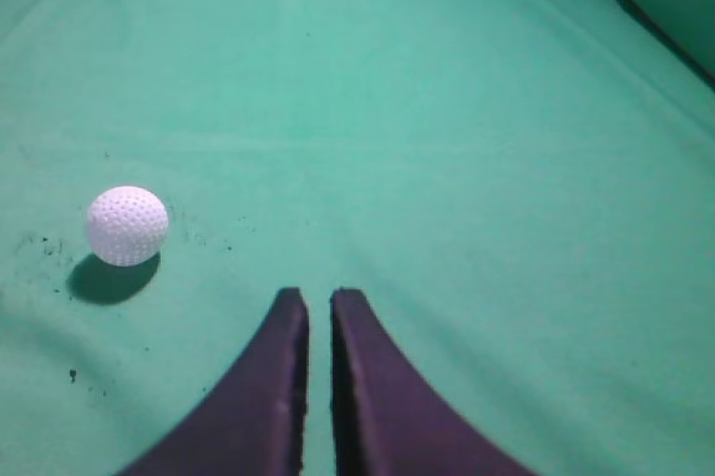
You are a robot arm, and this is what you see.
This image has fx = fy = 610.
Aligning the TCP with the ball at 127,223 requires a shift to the left.
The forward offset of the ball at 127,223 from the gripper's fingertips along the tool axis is 6.2 inches.
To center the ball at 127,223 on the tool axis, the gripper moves 3.4 inches to the left and 3.1 inches down.
